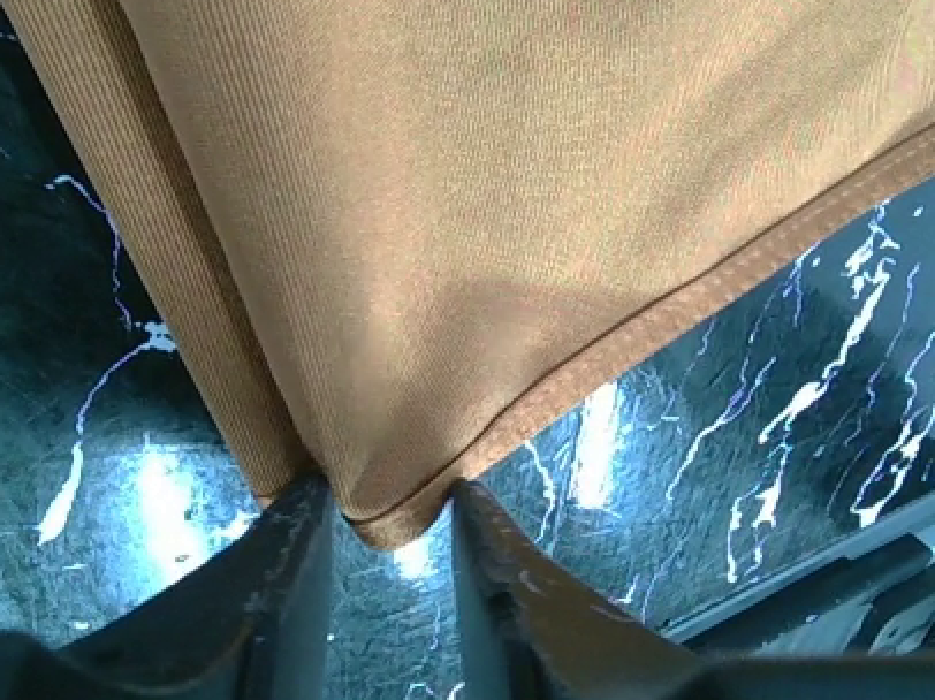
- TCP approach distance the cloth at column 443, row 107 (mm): 26
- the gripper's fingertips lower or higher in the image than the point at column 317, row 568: higher
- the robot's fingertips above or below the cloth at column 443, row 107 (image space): below
